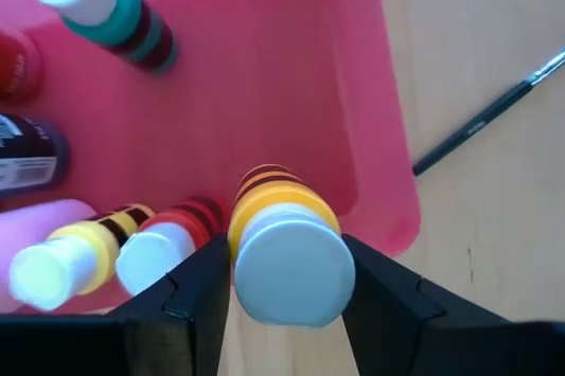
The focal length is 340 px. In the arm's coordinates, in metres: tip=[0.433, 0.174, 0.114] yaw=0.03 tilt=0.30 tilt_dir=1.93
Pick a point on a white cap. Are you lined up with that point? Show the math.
White cap: pixel (251, 275)
Going straight down, the gripper lands at: (280, 248)
Offset right in the picture ≈ -0.006 m
Offset up in the picture ≈ 0.002 m
Picture right, in the arm's axes = (cos(yaw), sin(yaw)) = (cos(0.03), sin(0.03)) = (1.000, 0.030)
Picture up, in the arm's axes = (-sin(yaw), cos(yaw)) = (-0.030, 1.000)
Move = offset right · picture right + offset up · picture up = -0.006 · (1.000, 0.030) + 0.002 · (-0.030, 1.000) = (-0.006, 0.002) m
Goal = tip + move = (0.433, 0.174) + (-0.006, 0.002) = (0.427, 0.176) m
Length of the move = √((-0.006)² + 0.002²) = 0.006 m
Lined up (within 0.02 m)? 0.006 < 0.02, so yes
